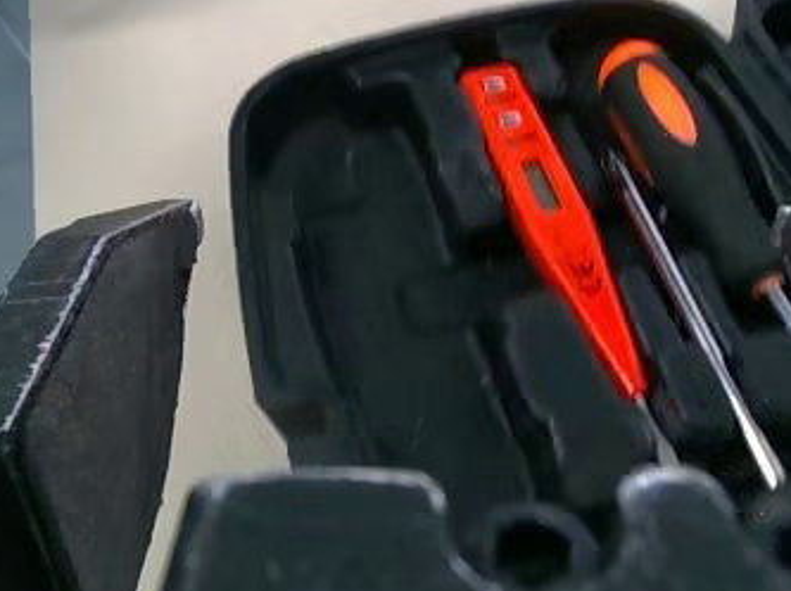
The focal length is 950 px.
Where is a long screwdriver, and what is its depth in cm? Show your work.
Location: (673, 138)
Endpoints: (672, 220), (742, 171)
Size in pixels = √((742 − 672)² + (220 − 171)²) = 85 px
Physical size ≈ 2.2 cm
Depth = focal length × physical size ÷ size in pixels = 950 × 2.2 ÷ 85 = 24.6 cm
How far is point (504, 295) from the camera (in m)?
0.240
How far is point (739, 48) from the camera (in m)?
0.271
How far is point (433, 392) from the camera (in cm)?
22.5
